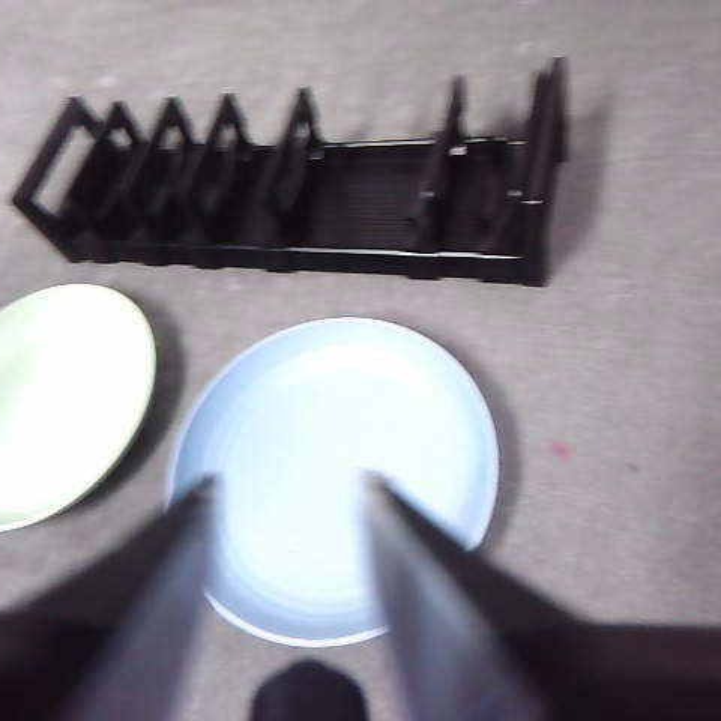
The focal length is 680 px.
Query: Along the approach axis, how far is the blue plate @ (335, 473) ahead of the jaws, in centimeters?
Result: 24.7 centimeters or so.
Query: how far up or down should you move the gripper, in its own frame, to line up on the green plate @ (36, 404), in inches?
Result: Move the gripper 6.0 inches down.
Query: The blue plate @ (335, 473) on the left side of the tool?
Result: Nope.
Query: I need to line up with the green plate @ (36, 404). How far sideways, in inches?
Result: Estimate: 8.0 inches to the left.
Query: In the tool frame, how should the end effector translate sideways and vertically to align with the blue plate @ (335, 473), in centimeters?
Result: You'd move 2.2 centimeters to the right and 14.5 centimeters down.
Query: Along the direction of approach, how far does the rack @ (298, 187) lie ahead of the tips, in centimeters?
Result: Around 42.1 centimeters forward.
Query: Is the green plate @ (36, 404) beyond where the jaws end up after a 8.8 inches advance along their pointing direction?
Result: Yep.
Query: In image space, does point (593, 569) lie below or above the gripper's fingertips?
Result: Point (593, 569) appears below the gripper's fingertips in the camera image.
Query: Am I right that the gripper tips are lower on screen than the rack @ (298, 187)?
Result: Yep.
